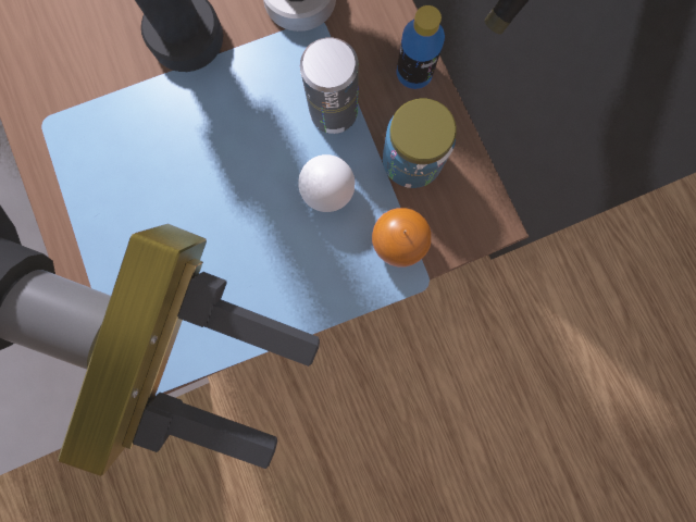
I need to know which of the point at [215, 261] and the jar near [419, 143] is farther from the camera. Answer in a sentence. Seen from the camera, of the point at [215, 261] and the jar near [419, 143] the further one is the point at [215, 261].
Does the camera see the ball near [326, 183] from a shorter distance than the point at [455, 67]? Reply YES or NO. YES
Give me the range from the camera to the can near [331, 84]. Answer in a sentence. The photo places the can near [331, 84] at a depth of 50.5 centimeters.
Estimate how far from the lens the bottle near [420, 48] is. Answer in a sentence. The photo places the bottle near [420, 48] at a depth of 54.7 centimeters.
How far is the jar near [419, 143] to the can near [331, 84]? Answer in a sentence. Measured in 3D, the distance from the jar near [419, 143] to the can near [331, 84] is 11.7 centimeters.
